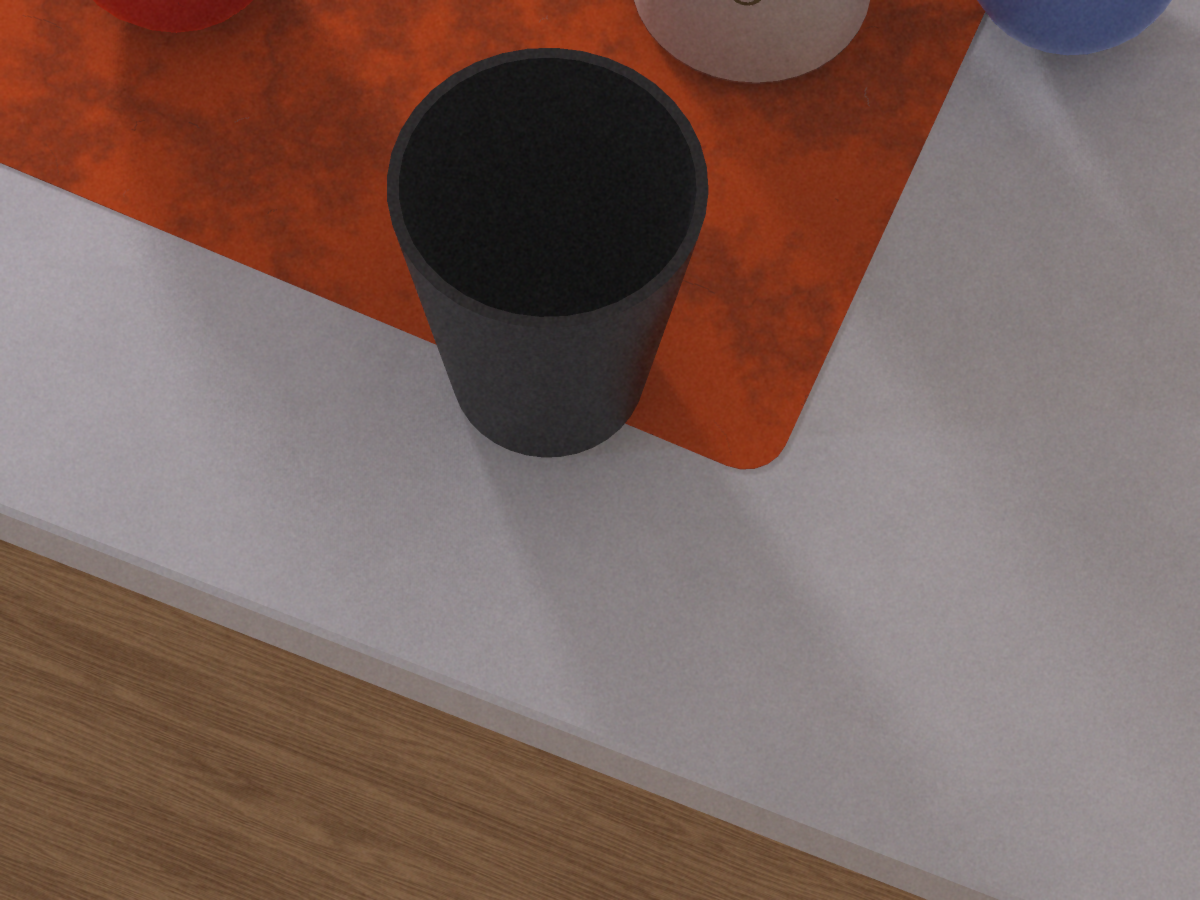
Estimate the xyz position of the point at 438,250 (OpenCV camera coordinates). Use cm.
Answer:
(-4.3, -5.4, 65.3)

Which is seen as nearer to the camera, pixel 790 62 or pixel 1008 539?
pixel 1008 539

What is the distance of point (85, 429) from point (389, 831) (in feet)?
3.10

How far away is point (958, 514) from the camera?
0.68 meters

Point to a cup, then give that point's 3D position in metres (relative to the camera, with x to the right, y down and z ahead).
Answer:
(547, 235), at (-0.015, -0.060, 0.685)

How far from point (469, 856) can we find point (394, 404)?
941 mm

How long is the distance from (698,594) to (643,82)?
14.6 centimetres

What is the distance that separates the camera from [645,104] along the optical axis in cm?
61.9

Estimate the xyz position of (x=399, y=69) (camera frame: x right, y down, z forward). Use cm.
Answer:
(-6.1, -11.6, 73.9)

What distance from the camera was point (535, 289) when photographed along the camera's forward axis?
705 mm

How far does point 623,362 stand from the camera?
2.065 ft

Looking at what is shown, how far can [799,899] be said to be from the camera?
62.40 inches

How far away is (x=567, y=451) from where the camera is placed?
68.5 centimetres

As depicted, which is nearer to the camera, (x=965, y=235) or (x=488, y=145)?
(x=488, y=145)

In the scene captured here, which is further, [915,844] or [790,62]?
[790,62]

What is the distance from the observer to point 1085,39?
2.333 feet

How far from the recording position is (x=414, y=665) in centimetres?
66.3

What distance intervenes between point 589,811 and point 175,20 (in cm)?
97.2
